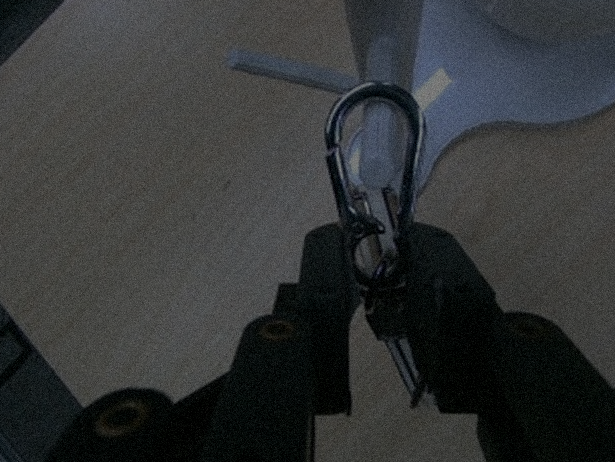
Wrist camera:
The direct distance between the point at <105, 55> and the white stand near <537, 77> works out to 32.2 centimetres.
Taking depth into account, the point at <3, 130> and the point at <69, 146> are 6.1 centimetres apart.
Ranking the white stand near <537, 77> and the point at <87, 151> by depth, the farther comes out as the point at <87, 151>.
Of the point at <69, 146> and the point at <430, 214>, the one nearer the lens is the point at <430, 214>.
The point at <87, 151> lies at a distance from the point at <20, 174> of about 5.8 centimetres.
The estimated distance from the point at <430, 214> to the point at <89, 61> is 29.0 centimetres.
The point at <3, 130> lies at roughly 36.6 centimetres from the camera.
